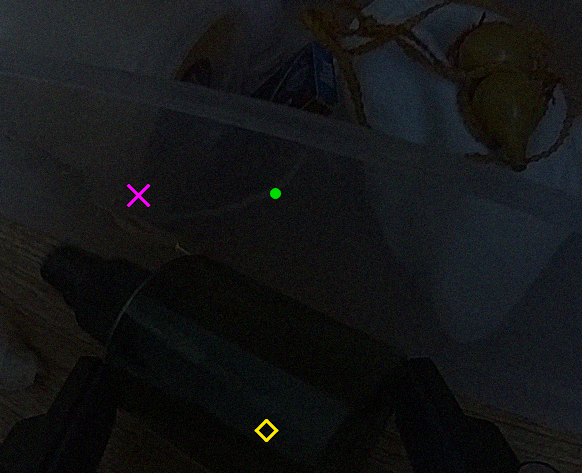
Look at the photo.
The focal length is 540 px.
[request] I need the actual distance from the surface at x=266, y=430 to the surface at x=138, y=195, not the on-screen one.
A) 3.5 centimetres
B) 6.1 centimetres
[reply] B
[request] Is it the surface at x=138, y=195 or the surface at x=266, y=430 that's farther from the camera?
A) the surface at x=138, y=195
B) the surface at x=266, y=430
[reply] A
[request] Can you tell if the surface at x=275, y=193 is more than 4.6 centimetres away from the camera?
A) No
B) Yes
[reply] B
